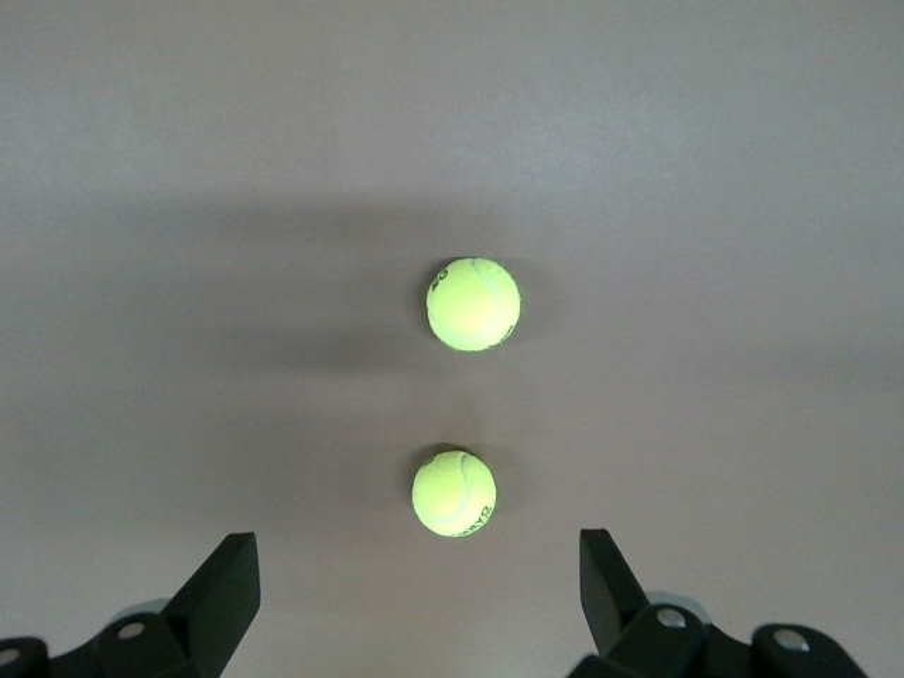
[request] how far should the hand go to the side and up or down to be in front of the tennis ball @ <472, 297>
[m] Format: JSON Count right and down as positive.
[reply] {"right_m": 0.024, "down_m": -0.065}
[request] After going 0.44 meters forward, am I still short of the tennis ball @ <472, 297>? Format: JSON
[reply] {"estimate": false}
